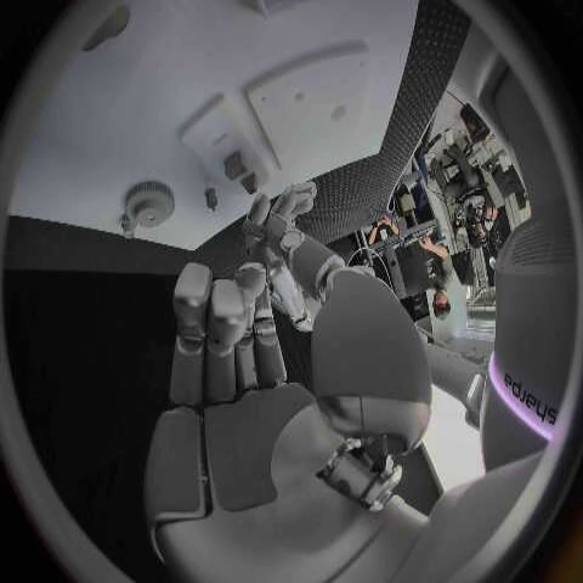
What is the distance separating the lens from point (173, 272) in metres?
0.365

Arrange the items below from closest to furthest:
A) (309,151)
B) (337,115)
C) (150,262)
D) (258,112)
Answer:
1. (258,112)
2. (337,115)
3. (309,151)
4. (150,262)

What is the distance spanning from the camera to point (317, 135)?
0.523ft

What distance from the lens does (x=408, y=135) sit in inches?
7.05

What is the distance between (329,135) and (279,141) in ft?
0.207

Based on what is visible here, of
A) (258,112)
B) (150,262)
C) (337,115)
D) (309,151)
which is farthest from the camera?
(150,262)

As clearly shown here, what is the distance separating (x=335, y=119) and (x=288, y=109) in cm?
5.9

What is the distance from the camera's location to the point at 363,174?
0.898 ft

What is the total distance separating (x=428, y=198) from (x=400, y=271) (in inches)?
20.78

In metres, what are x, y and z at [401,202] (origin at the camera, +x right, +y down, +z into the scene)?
(0.984, -0.615, 1.139)

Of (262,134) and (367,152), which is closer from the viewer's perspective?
(262,134)

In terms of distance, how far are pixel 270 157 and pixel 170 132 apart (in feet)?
0.375

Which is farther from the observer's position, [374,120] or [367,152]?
[367,152]

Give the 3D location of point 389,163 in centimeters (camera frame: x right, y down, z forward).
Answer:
(20.0, -20.2, 24.9)

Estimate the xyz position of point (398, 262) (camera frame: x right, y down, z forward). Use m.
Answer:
(0.898, -0.182, 1.138)

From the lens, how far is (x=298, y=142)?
0.539 feet

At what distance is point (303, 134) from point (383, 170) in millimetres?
223

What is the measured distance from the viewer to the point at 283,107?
0.376 ft

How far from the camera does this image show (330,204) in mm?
366

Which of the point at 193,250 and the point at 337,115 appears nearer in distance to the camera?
the point at 337,115

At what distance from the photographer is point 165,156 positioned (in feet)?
0.368

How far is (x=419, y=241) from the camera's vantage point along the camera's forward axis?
1.103 m

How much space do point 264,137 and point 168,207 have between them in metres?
0.130
